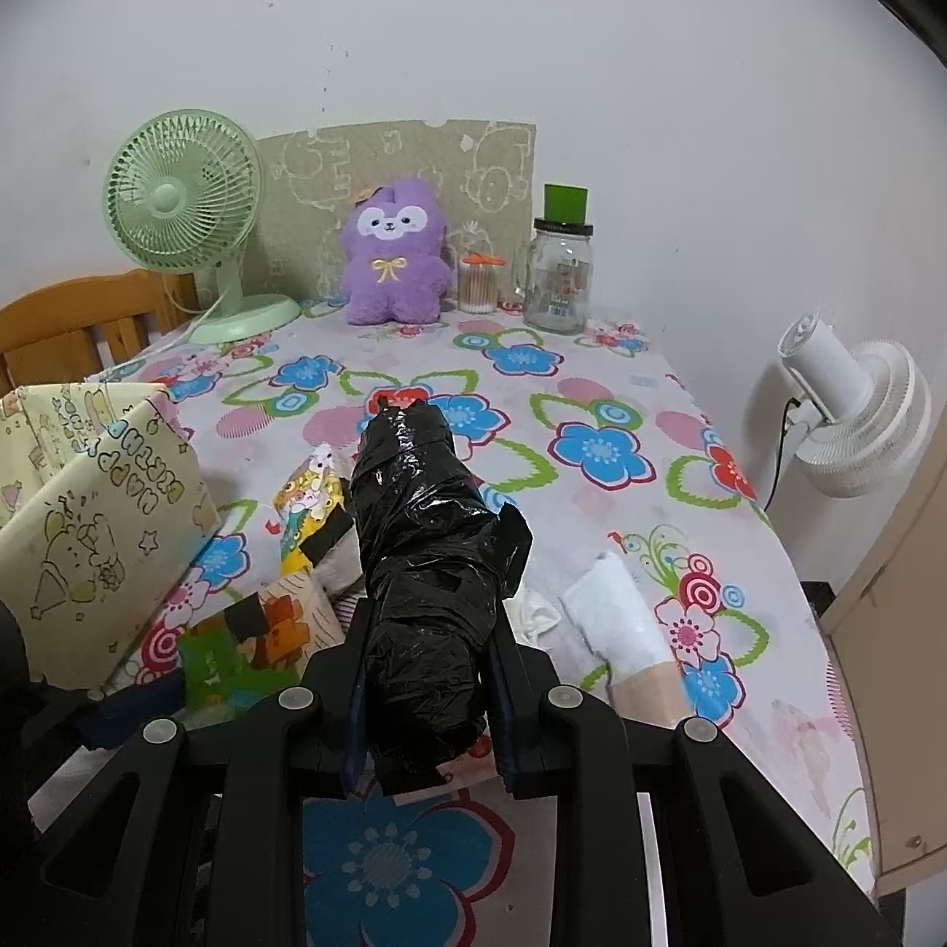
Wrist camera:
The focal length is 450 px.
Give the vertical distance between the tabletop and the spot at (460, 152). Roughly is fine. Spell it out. Twenty-three centimetres.
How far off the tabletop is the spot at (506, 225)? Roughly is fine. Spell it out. Twelve centimetres.
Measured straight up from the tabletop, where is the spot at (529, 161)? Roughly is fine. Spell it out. Twenty-two centimetres.
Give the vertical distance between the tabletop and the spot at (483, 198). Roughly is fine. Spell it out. Sixteen centimetres.
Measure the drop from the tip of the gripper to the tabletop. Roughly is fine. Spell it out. Six centimetres.
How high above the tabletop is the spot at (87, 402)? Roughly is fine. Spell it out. Nine centimetres.
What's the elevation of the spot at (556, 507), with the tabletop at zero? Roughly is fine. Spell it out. Zero centimetres.
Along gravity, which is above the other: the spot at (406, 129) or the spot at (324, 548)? The spot at (406, 129).
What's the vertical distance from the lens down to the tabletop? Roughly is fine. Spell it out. Eighteen centimetres.
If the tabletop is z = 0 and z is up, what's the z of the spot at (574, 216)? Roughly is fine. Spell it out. Fifteen centimetres.
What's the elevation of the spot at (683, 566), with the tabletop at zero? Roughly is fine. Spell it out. Zero centimetres.
